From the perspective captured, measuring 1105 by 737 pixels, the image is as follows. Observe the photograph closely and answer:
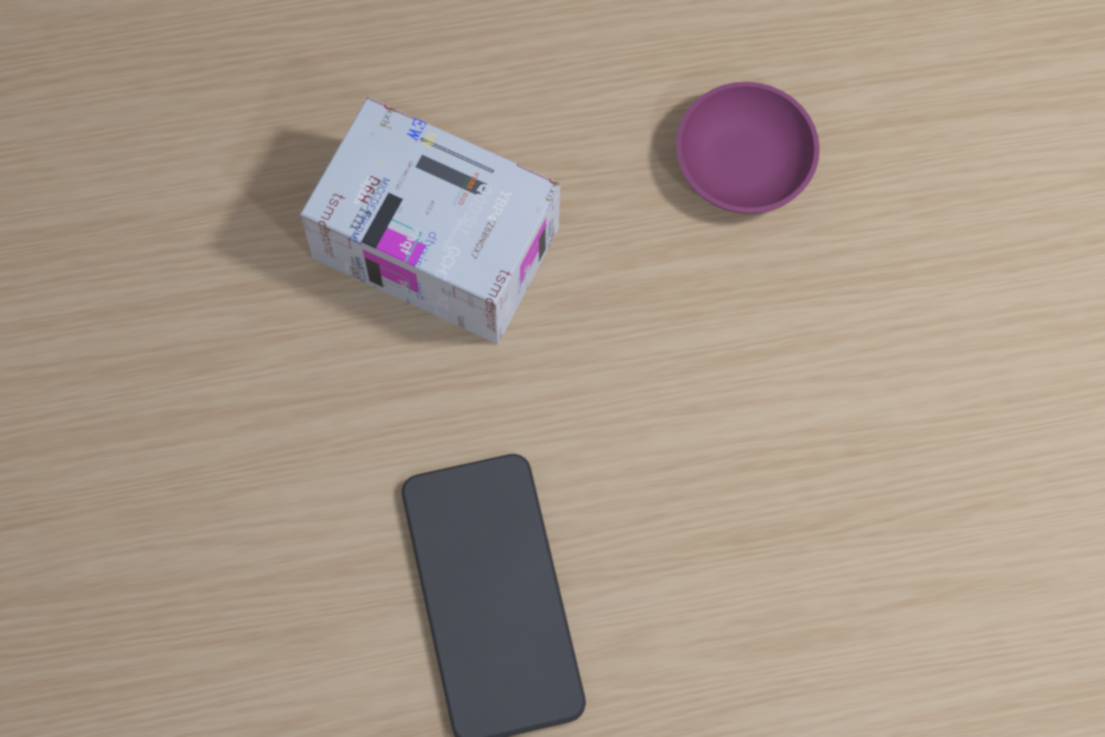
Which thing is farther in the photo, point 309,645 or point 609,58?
point 609,58

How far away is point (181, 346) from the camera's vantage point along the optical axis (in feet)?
3.66

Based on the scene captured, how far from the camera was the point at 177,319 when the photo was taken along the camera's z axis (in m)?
1.12

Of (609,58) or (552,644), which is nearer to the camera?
(552,644)

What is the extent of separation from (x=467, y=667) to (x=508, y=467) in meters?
0.11

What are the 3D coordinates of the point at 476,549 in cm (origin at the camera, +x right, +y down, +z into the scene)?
(-4.1, 9.7, 107.2)

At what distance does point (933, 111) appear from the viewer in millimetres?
1167

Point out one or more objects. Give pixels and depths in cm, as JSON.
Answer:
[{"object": "bowl", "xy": [748, 148], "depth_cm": 115.4}]

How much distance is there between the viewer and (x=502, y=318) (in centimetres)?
109.4

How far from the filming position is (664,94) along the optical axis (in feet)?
3.83

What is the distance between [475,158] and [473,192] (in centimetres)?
2.0

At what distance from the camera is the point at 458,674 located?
1.05 m

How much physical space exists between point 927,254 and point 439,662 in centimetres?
36.2

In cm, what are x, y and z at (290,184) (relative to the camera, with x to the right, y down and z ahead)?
(-15.1, -10.6, 114.8)

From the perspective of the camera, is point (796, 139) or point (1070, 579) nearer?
point (1070, 579)

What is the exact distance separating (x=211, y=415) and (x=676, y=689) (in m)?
0.30

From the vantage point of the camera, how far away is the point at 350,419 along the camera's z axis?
1.10 metres

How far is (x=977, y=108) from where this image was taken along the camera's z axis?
3.831ft
